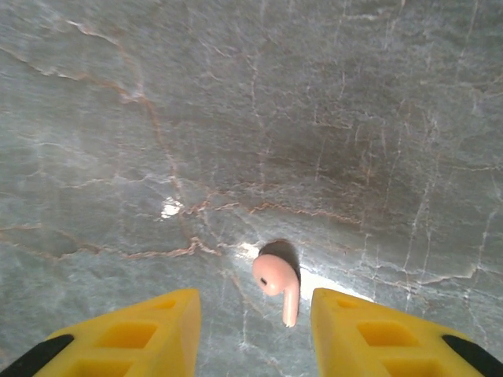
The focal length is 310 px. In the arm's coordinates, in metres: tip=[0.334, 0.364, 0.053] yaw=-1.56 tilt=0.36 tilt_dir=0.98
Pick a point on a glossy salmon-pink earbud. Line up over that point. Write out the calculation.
Glossy salmon-pink earbud: pixel (275, 275)
Going straight down, the gripper lands at: (276, 261)
Offset right in the image ≈ 0.000 m
Offset up in the image ≈ -0.004 m
Image right, in the arm's axes = (cos(yaw), sin(yaw)) = (cos(-1.56), sin(-1.56)) = (0.011, -1.000)
Image up, in the arm's axes = (-sin(yaw), cos(yaw)) = (1.000, 0.011)
Move = offset right × image right + offset up × image up = 0.000 × (0.011, -1.000) + (-0.004) × (1.000, 0.011) = (-0.004, 0.000) m
New position = tip + move = (0.334, 0.364) + (-0.004, 0.000) = (0.330, 0.364) m
Distance to move = √((-0.004)² + 0.000²) = 0.004 m
Lined up before moving (within 0.02 m)? 0.004 < 0.02, so yes
